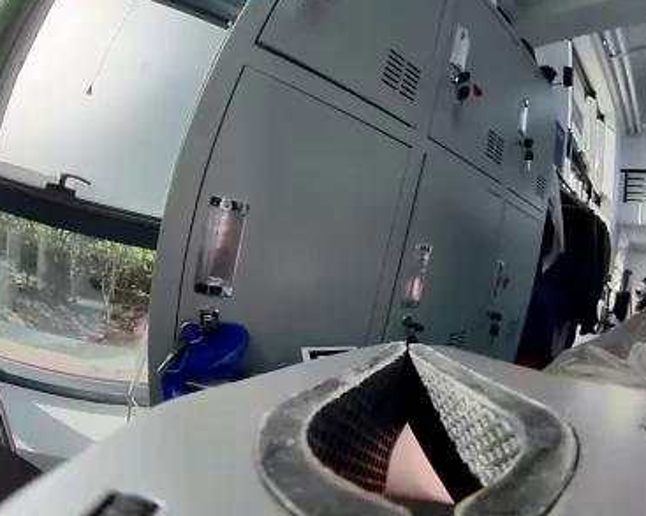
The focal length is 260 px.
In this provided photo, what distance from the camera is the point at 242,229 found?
308mm

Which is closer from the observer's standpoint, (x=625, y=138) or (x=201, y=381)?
(x=201, y=381)

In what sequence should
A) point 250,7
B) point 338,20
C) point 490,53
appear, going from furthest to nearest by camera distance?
point 490,53 > point 338,20 > point 250,7

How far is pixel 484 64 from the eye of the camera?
401 millimetres

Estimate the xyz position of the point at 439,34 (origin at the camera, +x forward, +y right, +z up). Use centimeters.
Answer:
(34.4, 18.4, 40.3)

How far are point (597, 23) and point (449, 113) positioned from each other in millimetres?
1517

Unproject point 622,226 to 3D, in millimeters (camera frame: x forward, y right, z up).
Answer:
(3090, 5777, 412)

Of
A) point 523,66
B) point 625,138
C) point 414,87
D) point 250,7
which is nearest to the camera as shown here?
point 250,7

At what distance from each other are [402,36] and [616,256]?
6.592 metres

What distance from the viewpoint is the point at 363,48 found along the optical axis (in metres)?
0.304

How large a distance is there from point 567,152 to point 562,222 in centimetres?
194.1

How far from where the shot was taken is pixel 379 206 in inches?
14.67

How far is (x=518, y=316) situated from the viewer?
0.640 metres

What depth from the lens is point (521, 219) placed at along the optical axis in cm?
55.7

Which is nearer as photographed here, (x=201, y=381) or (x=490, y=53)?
(x=201, y=381)

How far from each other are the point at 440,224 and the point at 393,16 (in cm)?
36.3

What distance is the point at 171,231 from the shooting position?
28.0cm

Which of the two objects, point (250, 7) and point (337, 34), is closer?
point (250, 7)

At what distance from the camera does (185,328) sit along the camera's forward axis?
0.985ft

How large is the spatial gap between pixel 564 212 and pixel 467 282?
1.169 meters

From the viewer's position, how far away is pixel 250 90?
10.75 inches

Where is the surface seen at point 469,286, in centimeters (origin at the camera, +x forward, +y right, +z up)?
(49.9, 29.8, -6.7)

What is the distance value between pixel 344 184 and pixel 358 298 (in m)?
0.165
